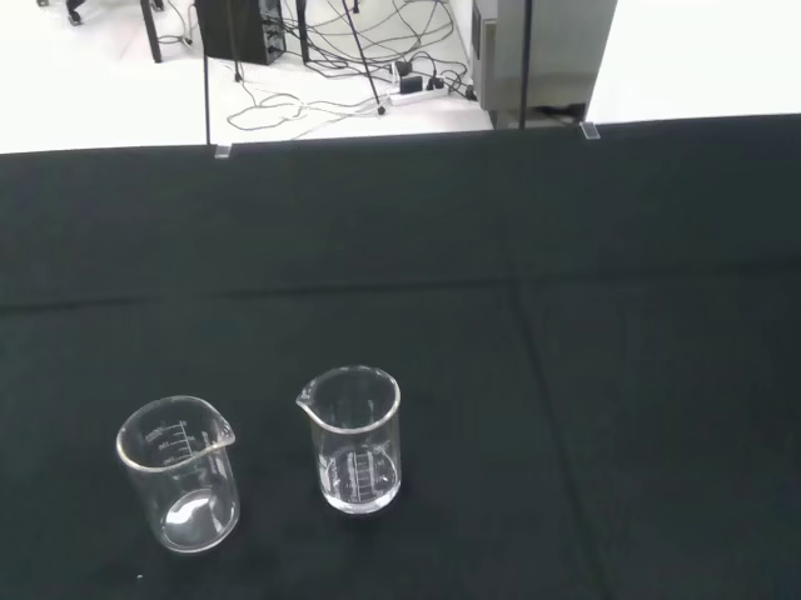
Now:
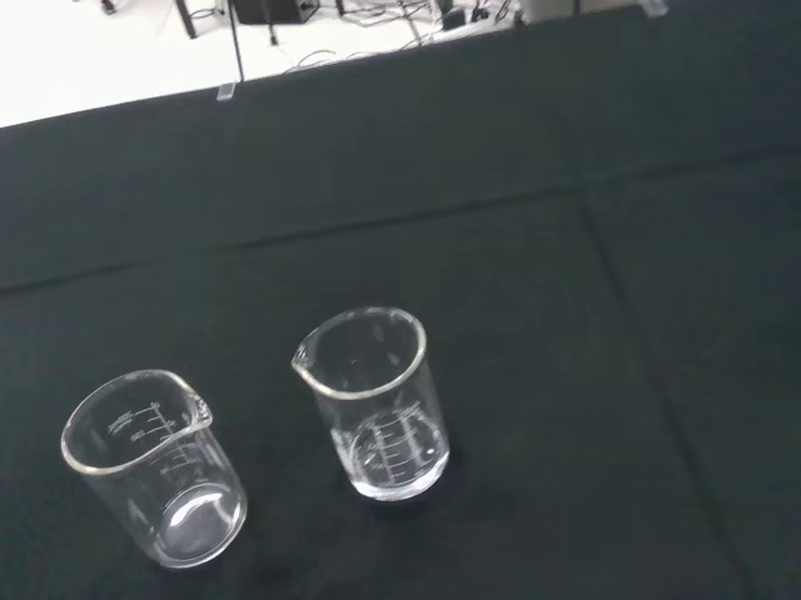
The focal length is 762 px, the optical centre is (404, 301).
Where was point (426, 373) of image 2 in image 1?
[395, 420]
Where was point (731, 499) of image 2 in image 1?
[603, 533]
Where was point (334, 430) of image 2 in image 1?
[321, 455]
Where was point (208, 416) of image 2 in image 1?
[231, 436]
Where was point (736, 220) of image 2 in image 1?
[630, 324]
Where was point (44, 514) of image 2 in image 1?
[68, 501]
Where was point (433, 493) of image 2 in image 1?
[387, 511]
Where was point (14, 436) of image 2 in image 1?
[39, 436]
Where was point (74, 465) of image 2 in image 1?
[126, 462]
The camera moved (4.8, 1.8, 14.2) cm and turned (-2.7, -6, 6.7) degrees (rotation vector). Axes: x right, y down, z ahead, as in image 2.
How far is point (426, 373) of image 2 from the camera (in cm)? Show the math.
In image 1: (395, 420)
Lens distortion: small
Corrected for the turn = (395, 420) rotated by (2.7, 6, -6.7) degrees = (487, 380)
Shift in x = 487 - 426 = 61 px
Pixels from centre = 487 - 404 = 83 px
Depth = (focal length × move right - pixels from centre × move ahead) / shift = (762 × 4.8 - 83 × 14.2) / 61 = (3657.6 - 1178.6) / 61 = 2479 / 61 = 40.6 cm
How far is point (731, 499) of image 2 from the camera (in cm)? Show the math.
In image 1: (603, 533)
Lens distortion: small
Corrected for the turn = (603, 533) rotated by (2.7, 6, -6.7) degrees = (712, 472)
Shift in y = 472 - 499 = -27 px
Pixels from centre = 472 - 301 = 171 px
Depth = (focal length × move down - pixels from centre × move ahead) / shift = (762 × 1.8 - 171 × 14.2) / (-27) = (1371.6 - 2428.2) / (-27) = -1056.6 / (-27) = 39.1 cm
